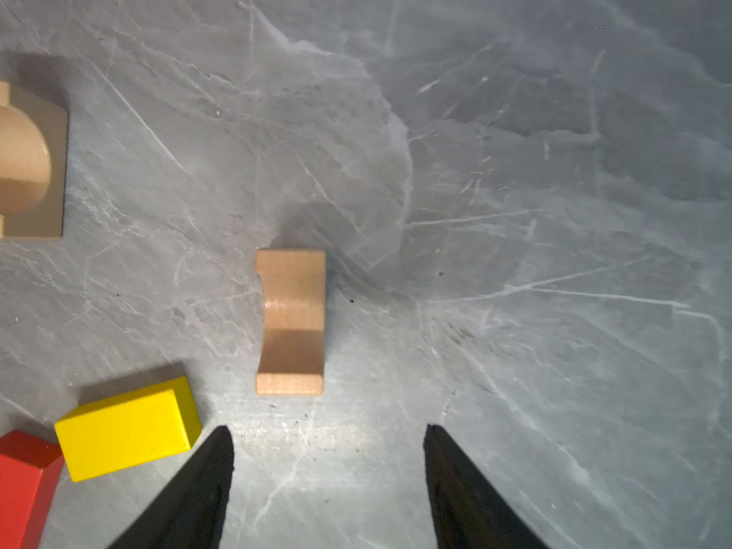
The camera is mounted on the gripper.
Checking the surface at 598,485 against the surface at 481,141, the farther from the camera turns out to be the surface at 598,485.
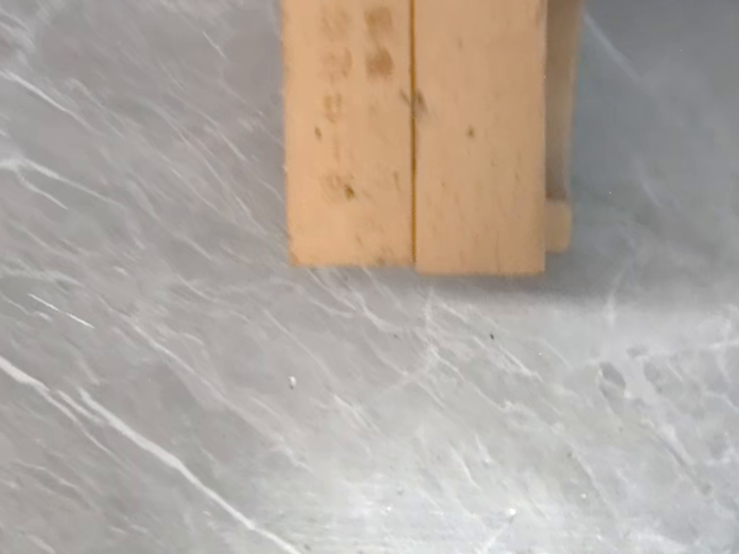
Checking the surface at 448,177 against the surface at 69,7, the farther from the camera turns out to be the surface at 69,7.
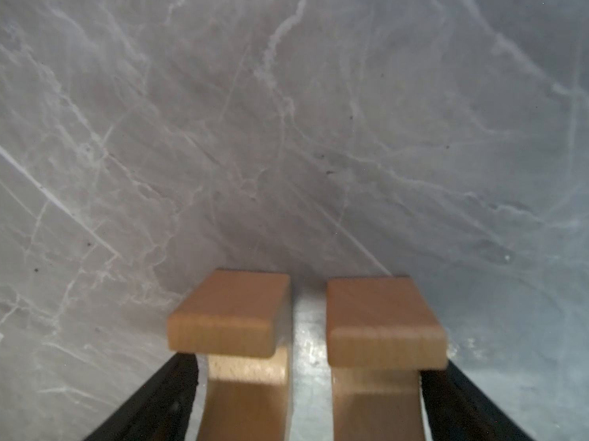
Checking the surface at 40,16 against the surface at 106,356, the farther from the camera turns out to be the surface at 106,356.
